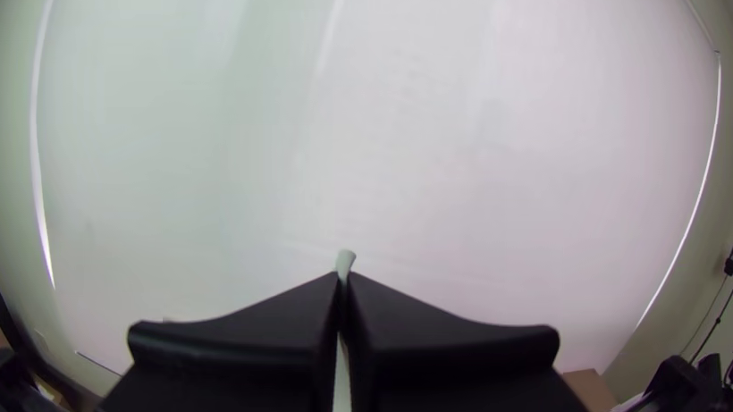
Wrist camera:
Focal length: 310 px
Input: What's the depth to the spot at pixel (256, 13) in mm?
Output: 354mm.
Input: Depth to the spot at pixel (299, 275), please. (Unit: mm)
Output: 503mm.
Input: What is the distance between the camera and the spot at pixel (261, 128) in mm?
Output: 414mm.
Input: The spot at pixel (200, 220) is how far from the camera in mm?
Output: 453mm.
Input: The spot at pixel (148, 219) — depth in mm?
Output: 443mm.
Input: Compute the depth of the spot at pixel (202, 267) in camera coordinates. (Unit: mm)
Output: 484mm.
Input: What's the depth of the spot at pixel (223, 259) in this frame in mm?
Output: 481mm.
